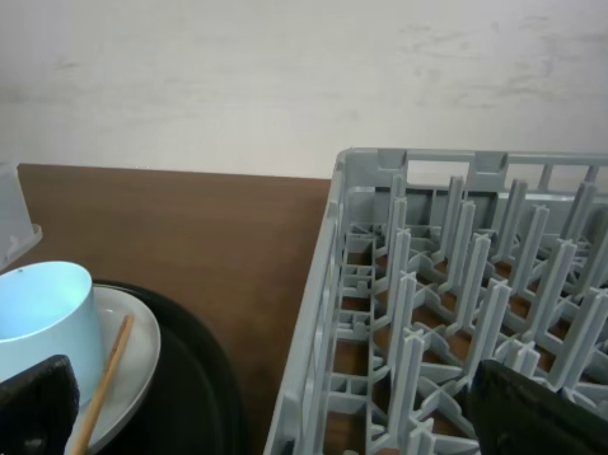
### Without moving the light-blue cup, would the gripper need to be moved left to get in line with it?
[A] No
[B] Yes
B

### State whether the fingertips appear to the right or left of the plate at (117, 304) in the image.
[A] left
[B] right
B

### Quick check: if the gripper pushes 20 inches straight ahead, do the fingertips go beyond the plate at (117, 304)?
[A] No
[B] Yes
B

